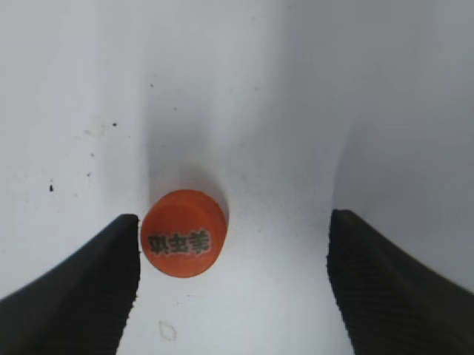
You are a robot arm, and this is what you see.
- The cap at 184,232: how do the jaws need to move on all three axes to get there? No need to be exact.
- 17 mm to the left, 2 mm up, 2 mm forward
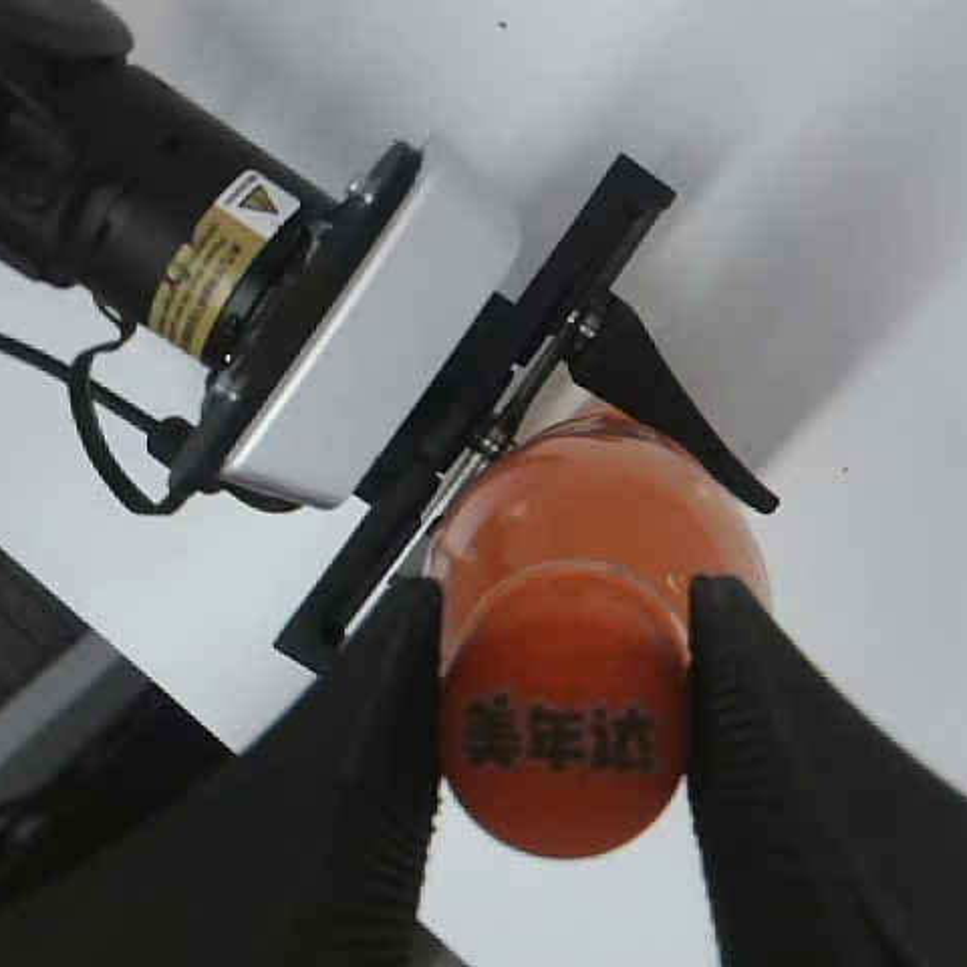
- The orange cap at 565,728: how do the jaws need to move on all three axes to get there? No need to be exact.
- 1 mm to the left, 1 mm down, 12 mm back
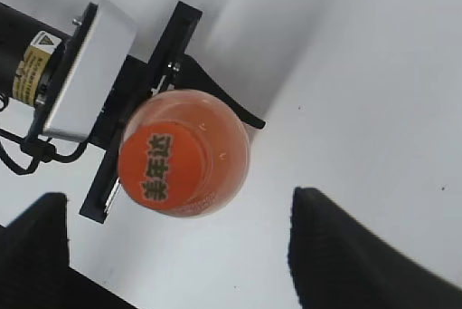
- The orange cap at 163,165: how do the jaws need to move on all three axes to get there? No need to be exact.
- 5 mm to the left, 1 mm up, 32 mm forward
